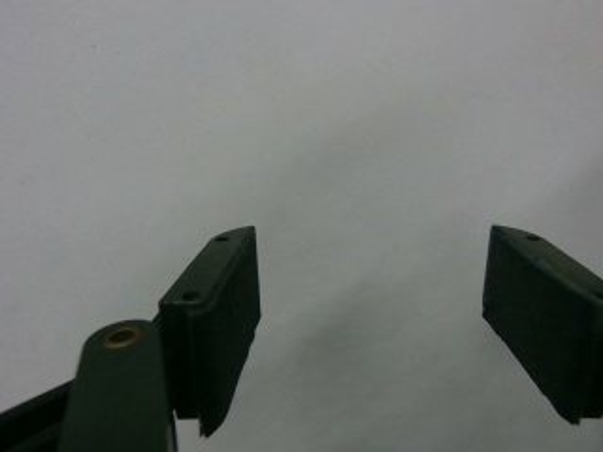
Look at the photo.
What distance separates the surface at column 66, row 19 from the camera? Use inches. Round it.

Measured from the camera, the surface at column 66, row 19 is 10 in away.

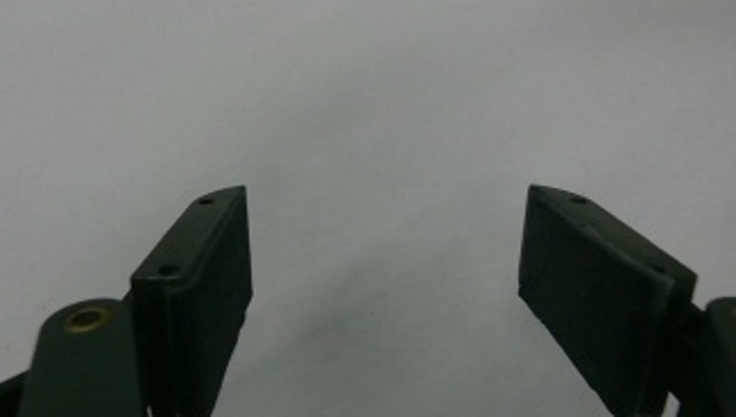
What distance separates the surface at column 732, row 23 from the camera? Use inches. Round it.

Measured from the camera, the surface at column 732, row 23 is 6 in away.

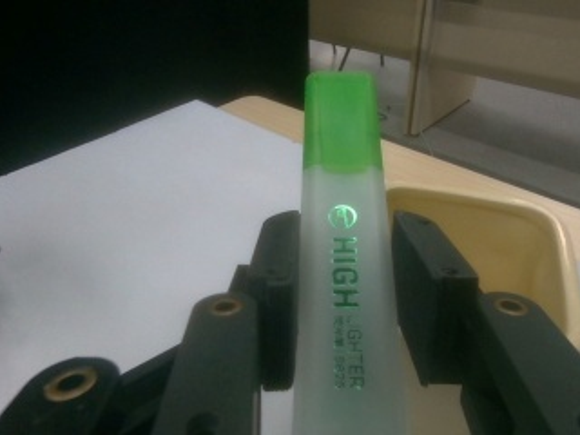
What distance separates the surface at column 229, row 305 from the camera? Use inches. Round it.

Measured from the camera, the surface at column 229, row 305 is 3 in away.

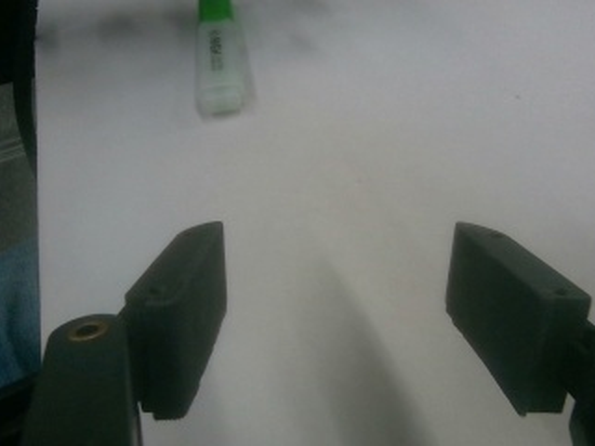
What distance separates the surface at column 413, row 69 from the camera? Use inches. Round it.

Measured from the camera, the surface at column 413, row 69 is 9 in away.

